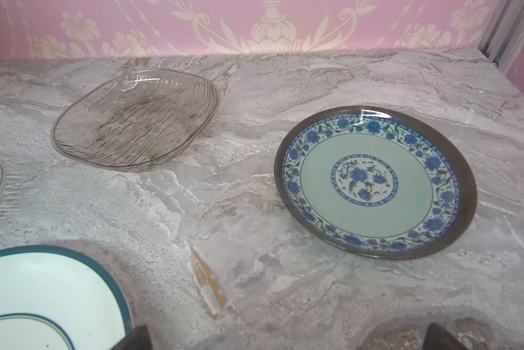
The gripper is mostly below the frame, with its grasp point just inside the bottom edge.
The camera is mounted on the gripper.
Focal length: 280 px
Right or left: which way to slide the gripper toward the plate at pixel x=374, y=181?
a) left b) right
b)

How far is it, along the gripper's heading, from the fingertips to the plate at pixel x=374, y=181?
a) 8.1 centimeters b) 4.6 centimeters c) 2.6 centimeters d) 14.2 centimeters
d)

